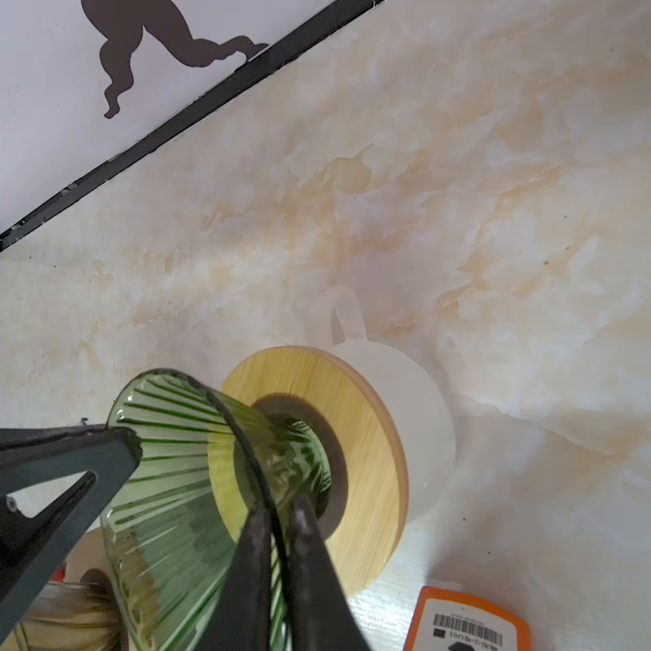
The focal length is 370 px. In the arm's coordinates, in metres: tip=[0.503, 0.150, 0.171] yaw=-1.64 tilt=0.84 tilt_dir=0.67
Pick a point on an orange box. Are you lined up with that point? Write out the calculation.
Orange box: at (458, 622)
Going straight down, the gripper lands at: (363, 463)
Gap right in the image ≈ 0.014 m
Gap up in the image ≈ -0.086 m
Image right, in the arm's axes = (cos(yaw), sin(yaw)) = (cos(-1.64), sin(-1.64)) = (-0.069, -0.998)
Image up, in the arm's axes = (-sin(yaw), cos(yaw)) = (0.998, -0.069)
Move = gap right × image right + gap up × image up = 0.014 × (-0.069, -0.998) + (-0.086) × (0.998, -0.069) = (-0.087, -0.008) m
New position = tip + move = (0.503, 0.150) + (-0.087, -0.008) = (0.416, 0.142) m
Distance to move = √((-0.087)² + (-0.008)²) = 0.087 m
Lined up (within 0.02 m)? 0.087 ≥ 0.02, so no
